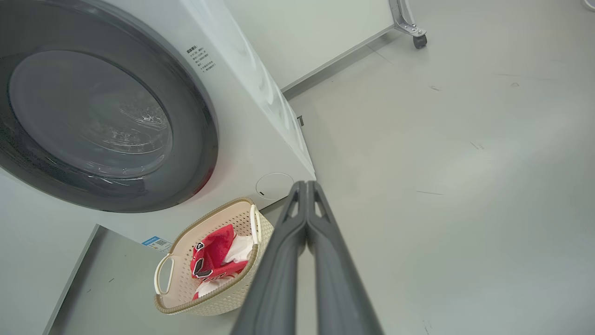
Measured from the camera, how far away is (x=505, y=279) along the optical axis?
338 mm

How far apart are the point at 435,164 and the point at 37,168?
0.83 m

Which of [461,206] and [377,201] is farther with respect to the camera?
[377,201]

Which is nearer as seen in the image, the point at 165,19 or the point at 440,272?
the point at 165,19

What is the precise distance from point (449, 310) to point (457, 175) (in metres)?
0.27

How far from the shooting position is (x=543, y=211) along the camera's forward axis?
366mm

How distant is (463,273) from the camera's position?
1.220 ft

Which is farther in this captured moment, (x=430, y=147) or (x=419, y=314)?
(x=430, y=147)

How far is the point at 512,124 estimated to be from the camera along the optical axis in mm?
495

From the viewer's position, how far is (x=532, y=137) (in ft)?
1.49

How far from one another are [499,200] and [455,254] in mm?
135

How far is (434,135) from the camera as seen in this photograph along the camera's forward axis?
1.919ft

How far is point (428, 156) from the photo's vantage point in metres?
0.56

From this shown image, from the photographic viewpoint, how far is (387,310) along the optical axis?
398mm

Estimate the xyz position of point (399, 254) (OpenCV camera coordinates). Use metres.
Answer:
(0.203, 0.173, 0.448)

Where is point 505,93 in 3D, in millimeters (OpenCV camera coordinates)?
(526, -183, 557)

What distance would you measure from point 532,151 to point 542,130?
63 millimetres
